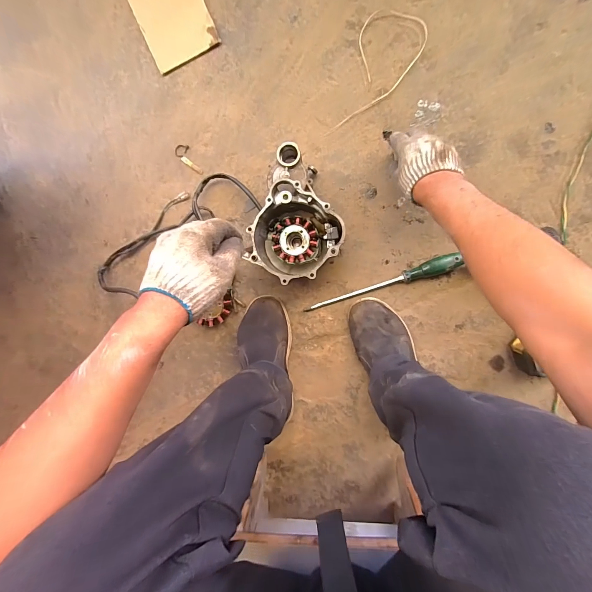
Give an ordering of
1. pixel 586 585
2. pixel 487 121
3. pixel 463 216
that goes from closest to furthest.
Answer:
pixel 586 585 → pixel 463 216 → pixel 487 121

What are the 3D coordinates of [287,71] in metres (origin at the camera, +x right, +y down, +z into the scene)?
(-0.015, -0.441, 0.568)

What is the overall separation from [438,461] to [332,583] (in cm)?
17.3

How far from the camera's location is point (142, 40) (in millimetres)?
585

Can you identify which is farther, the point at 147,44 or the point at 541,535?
the point at 147,44

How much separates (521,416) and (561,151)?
0.585 m

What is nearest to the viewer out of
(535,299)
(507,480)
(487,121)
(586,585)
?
(586,585)

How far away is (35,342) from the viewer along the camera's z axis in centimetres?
65.4

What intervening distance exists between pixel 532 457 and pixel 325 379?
1.524 feet

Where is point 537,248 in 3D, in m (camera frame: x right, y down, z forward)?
(0.249, -0.050, 0.300)

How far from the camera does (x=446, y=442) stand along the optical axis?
24.5 cm

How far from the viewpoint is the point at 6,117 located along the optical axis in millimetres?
629

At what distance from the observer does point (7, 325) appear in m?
0.676

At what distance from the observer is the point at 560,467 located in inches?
6.11

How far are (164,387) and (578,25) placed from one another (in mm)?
1052

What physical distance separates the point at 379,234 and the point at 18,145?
787 millimetres

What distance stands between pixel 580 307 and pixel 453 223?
174 mm

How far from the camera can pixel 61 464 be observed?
22.9 centimetres

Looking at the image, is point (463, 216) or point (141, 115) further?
point (141, 115)

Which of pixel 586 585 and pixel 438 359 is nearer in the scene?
pixel 586 585

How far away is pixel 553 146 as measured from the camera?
533 mm

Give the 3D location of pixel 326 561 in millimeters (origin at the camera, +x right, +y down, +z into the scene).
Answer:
(32, 268, 309)

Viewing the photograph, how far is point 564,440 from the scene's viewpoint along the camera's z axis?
169 millimetres
